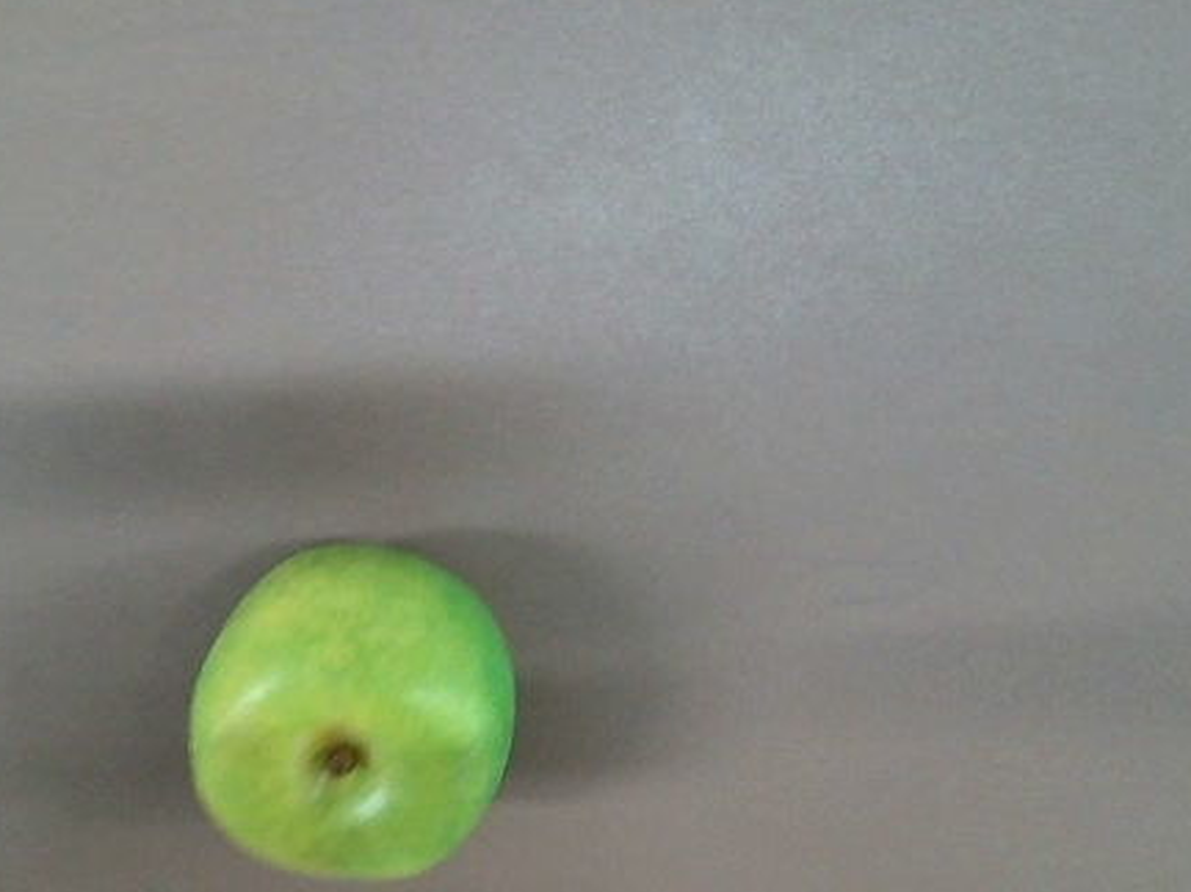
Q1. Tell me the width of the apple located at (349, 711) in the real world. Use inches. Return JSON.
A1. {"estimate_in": 3.0}

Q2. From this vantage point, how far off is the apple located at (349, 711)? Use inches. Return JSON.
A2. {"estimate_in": 9.6}

